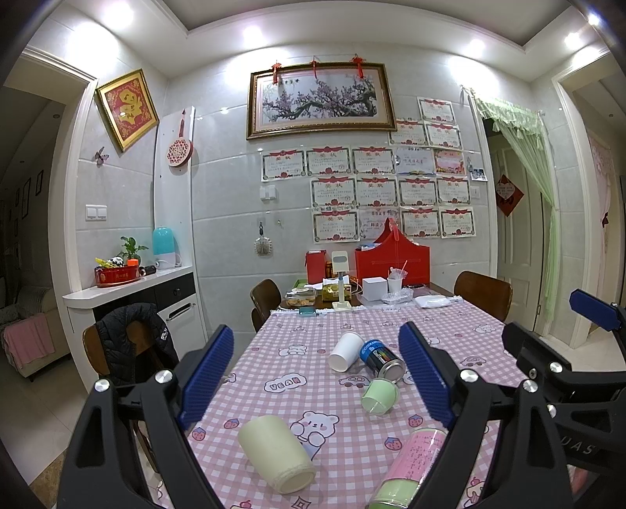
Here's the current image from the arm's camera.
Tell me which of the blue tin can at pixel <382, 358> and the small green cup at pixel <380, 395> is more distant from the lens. the blue tin can
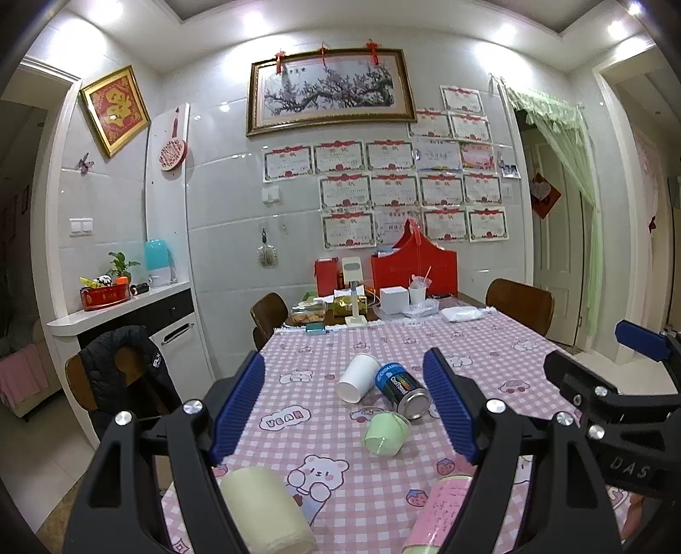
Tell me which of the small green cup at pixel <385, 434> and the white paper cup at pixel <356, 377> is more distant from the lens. the white paper cup
